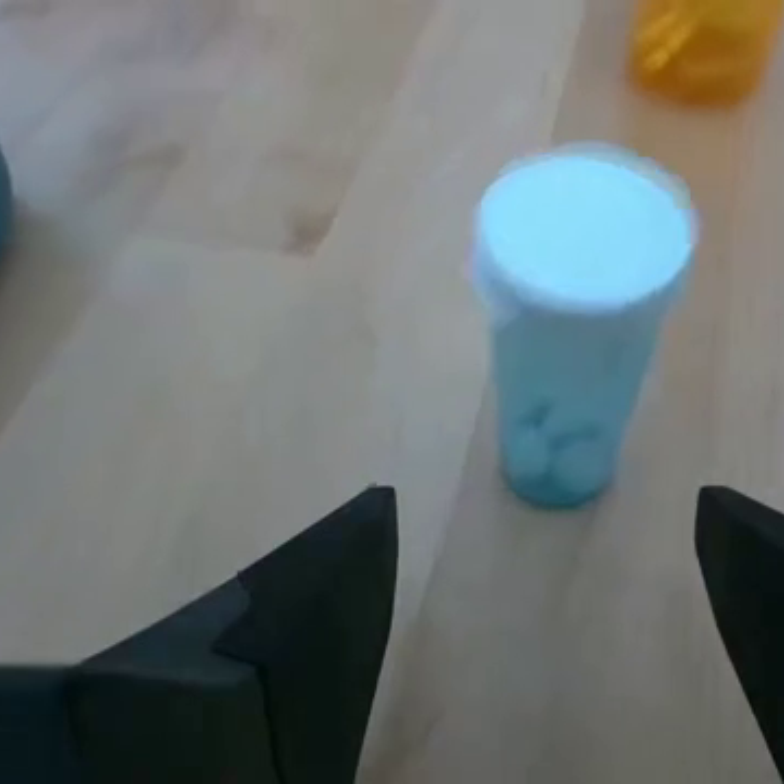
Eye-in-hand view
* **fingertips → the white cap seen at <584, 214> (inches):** 1.9
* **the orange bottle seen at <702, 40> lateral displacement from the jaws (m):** 0.043 right
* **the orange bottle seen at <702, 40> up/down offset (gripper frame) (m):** 0.080 up
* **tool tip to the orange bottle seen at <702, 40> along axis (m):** 0.099
